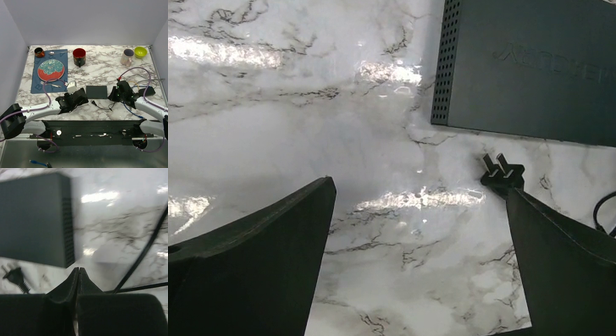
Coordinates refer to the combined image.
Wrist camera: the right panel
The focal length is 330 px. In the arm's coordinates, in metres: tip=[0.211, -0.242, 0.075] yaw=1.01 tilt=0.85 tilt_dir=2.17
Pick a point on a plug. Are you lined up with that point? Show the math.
Plug: pixel (499, 173)
Spot straight below the gripper: (379, 176)
Offset right in the image ≈ 0.079 m
Offset up in the image ≈ -0.002 m
Image right, in the arm's axes = (cos(yaw), sin(yaw)) = (cos(1.01), sin(1.01)) = (0.532, 0.847)
Image up, in the arm's axes = (-sin(yaw), cos(yaw)) = (-0.847, 0.532)
Move = offset right × image right + offset up × image up = 0.079 × (0.532, 0.847) + (-0.002) × (-0.847, 0.532) = (0.044, 0.066) m
Goal = tip + move = (0.211, -0.242) + (0.044, 0.066) = (0.255, -0.176) m
Distance to move = √(0.044² + 0.066²) = 0.079 m
Lined up (within 0.02 m)? 0.079 ≥ 0.02, so no
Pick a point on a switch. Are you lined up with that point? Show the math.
Switch: pixel (539, 76)
Spot straight below the gripper: (379, 176)
Offset right in the image ≈ 0.098 m
Offset up in the image ≈ 0.062 m
Image right, in the arm's axes = (cos(yaw), sin(yaw)) = (cos(1.01), sin(1.01)) = (0.532, 0.847)
Image up, in the arm's axes = (-sin(yaw), cos(yaw)) = (-0.847, 0.532)
Move = offset right × image right + offset up × image up = 0.098 × (0.532, 0.847) + 0.062 × (-0.847, 0.532) = (0.000, 0.116) m
Goal = tip + move = (0.211, -0.242) + (0.000, 0.116) = (0.211, -0.126) m
Distance to move = √(0.000² + 0.116²) = 0.116 m
Lined up (within 0.02 m)? 0.116 ≥ 0.02, so no
